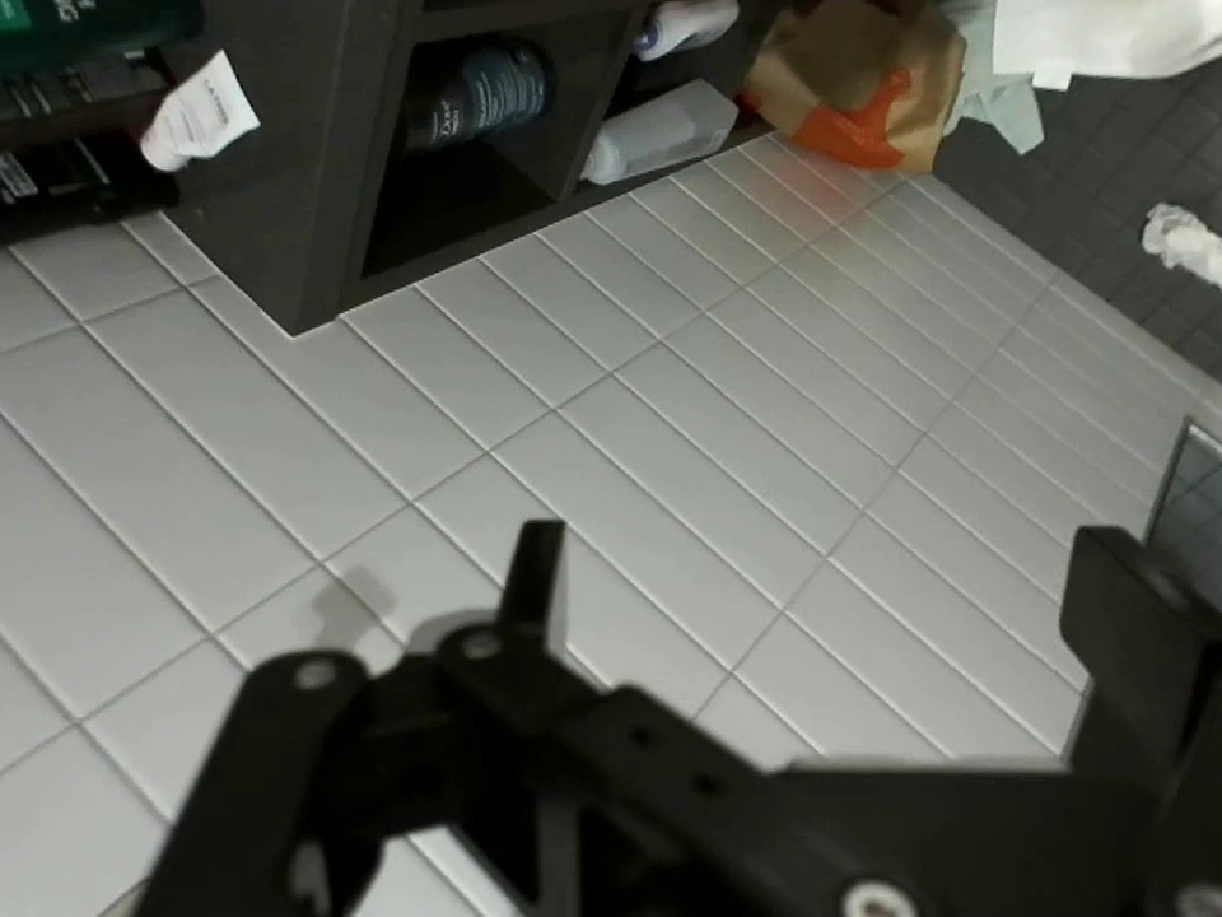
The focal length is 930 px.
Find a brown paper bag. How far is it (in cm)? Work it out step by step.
Location: (852, 65)
Edge pixels: (760, 47), (956, 101)
Size in the image = √((956 − 760)² + (101 − 47)²) = 203 px
True size ≈ 21.9 cm
Depth = focal length × true size / size in the image = 930 × 21.9 / 203 = 100.3 cm
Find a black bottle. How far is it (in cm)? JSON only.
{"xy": [12, 191], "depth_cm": 58.7}
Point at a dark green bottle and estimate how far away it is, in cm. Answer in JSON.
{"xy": [12, 46], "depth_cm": 48.6}
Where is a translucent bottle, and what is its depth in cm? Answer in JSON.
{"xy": [668, 134], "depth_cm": 92.8}
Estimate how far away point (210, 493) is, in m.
0.566
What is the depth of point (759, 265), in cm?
99.0
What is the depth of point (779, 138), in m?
1.212
